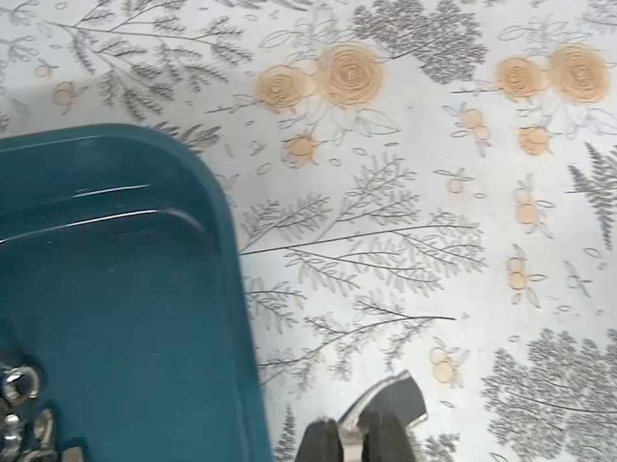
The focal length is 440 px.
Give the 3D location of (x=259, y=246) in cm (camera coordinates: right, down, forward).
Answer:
(-2.4, 0.6, 23.4)

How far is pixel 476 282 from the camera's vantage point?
230mm

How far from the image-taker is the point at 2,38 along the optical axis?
26.0 centimetres

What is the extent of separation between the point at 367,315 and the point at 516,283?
81 millimetres

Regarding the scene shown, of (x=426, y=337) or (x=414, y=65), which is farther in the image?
(x=414, y=65)

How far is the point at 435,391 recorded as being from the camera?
219mm

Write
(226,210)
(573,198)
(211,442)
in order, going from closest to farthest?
(226,210) < (211,442) < (573,198)

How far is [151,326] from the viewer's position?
225 millimetres

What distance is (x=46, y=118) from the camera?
24.9 cm

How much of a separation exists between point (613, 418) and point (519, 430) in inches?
1.92

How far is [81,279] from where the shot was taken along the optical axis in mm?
230

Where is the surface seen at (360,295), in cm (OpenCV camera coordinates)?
(2.8, 3.0, 22.9)

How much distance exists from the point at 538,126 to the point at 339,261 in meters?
0.14

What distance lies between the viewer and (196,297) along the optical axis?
0.23 metres

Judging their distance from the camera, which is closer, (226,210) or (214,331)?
(226,210)

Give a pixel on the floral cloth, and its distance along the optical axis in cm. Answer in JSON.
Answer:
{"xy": [596, 234], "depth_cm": 23.4}

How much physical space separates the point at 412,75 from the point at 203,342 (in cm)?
18.0

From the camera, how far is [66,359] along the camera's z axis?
0.22 meters
